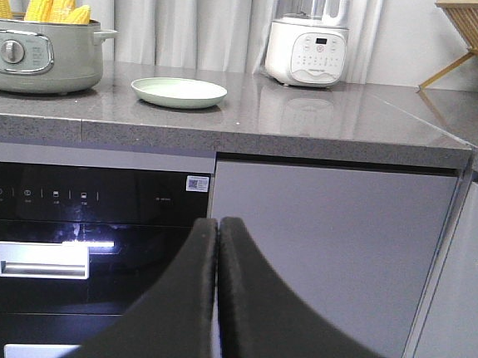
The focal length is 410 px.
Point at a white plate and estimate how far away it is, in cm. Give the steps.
Pixel: (209, 96)
Edges: (133, 89), (224, 97)
Span in pixels = √((224 − 133)² + (97 − 89)²) = 91 px
Actual span ≈ 18.3 cm
Depth = focal length × actual span / span in pixels = 410 × 18.3 / 91 = 82.5 cm
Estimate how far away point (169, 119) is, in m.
0.750
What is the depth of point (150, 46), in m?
1.259
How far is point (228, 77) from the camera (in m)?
1.221
